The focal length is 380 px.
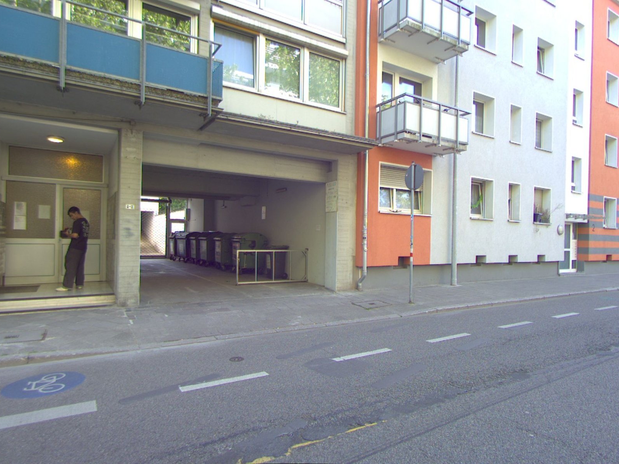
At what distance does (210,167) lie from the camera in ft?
28.9

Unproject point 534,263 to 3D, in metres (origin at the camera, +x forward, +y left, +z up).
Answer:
(15.40, -8.89, -1.22)

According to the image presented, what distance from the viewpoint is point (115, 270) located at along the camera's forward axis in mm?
7249

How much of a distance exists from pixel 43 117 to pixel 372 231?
7864 mm

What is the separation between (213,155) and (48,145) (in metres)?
3.87

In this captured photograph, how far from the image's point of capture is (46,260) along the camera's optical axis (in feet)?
28.4

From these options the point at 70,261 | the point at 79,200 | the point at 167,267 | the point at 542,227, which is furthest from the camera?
the point at 542,227

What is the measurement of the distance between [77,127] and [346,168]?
629 cm

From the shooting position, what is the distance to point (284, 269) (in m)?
12.7

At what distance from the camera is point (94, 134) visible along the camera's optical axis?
25.4ft

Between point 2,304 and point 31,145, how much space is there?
12.6ft

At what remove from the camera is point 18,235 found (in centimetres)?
836

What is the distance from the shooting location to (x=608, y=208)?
18.7 m

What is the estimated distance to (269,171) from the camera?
9633 millimetres

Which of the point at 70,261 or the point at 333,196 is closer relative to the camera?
the point at 70,261

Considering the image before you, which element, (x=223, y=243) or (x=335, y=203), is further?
(x=223, y=243)

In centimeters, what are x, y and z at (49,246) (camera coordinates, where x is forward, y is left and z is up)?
(870, 610, -32)

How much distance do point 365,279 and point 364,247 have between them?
3.28 ft

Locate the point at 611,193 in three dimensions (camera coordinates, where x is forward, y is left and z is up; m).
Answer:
(18.63, -14.30, 1.73)

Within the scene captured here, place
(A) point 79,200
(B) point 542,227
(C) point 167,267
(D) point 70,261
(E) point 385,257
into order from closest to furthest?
(D) point 70,261
(A) point 79,200
(E) point 385,257
(C) point 167,267
(B) point 542,227

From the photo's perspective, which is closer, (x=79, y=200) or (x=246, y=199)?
(x=79, y=200)

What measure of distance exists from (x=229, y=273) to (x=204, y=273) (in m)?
0.85

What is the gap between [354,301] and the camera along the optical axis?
28.6ft
